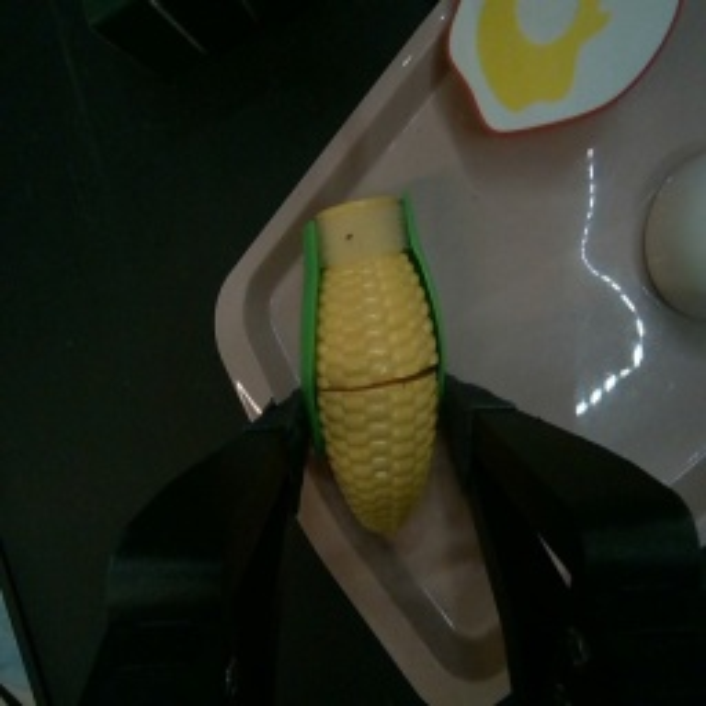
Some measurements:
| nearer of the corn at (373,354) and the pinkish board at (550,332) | The corn. |
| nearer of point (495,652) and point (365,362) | Point (365,362). |
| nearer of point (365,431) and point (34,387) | Point (365,431). |
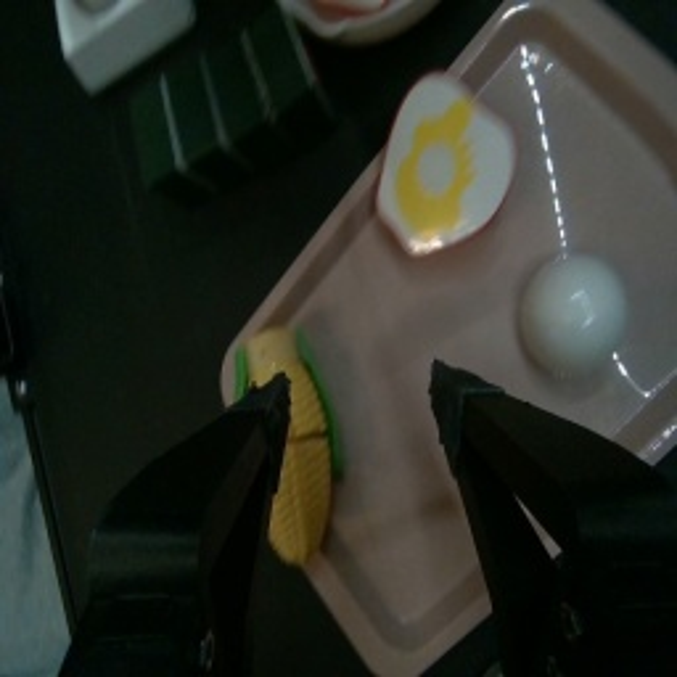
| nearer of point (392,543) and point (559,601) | Point (559,601). |
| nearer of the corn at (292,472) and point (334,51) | The corn at (292,472). |
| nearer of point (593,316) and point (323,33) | Point (593,316). |
